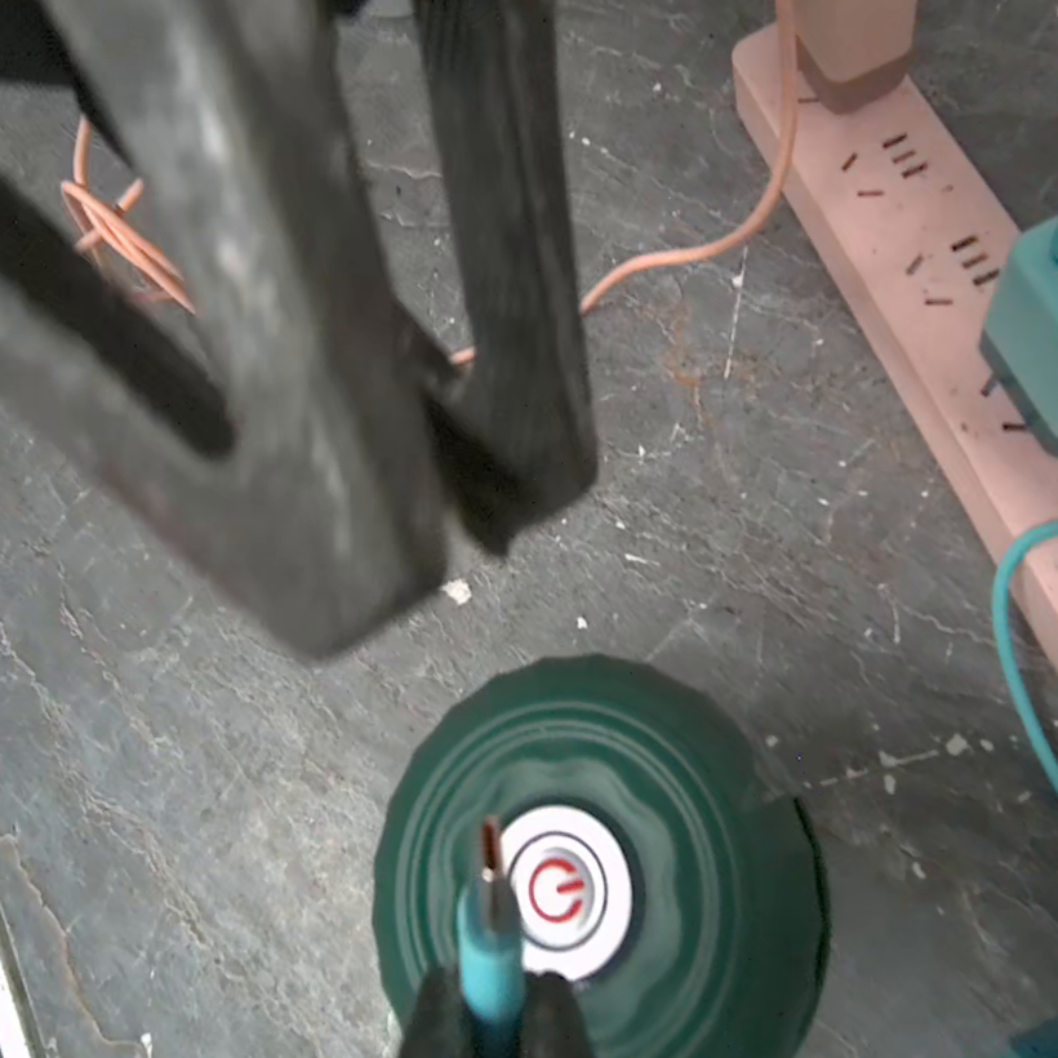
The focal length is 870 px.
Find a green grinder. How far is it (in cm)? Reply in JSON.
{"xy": [663, 865], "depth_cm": 14.3}
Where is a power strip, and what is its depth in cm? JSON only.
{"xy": [912, 231], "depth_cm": 26.2}
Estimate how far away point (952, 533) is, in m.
0.257
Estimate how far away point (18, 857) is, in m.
0.309
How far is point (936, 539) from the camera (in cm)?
25.8
